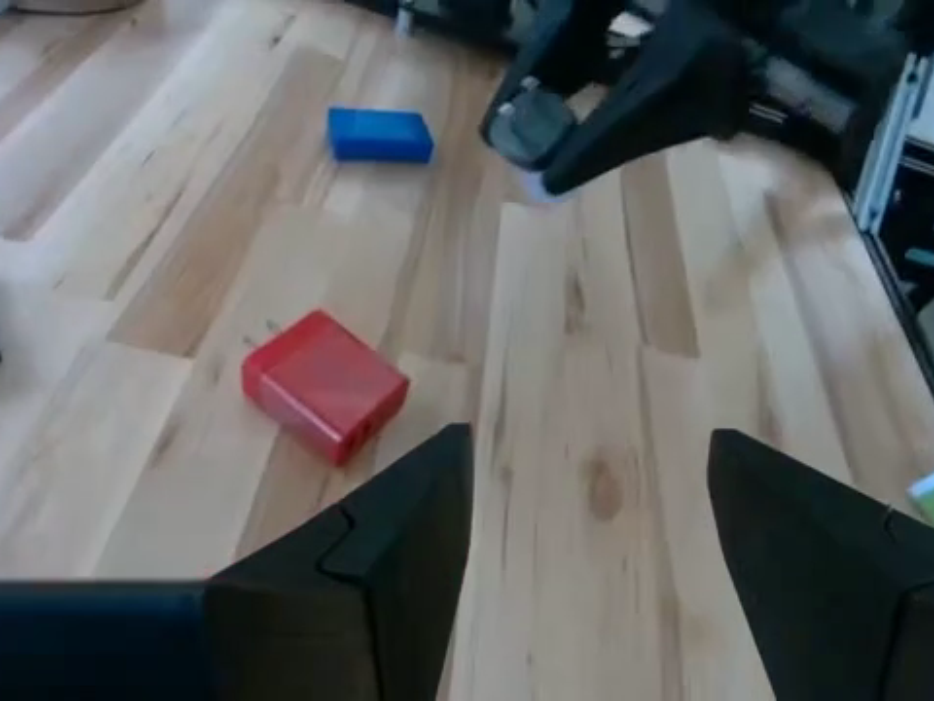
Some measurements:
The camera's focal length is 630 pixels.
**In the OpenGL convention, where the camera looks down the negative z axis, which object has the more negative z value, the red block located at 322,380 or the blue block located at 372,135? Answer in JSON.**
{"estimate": "the blue block"}

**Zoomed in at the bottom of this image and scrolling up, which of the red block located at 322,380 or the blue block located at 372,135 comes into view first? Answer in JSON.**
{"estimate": "the red block"}

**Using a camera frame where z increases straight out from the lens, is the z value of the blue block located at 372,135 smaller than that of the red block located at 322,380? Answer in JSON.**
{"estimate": "no"}

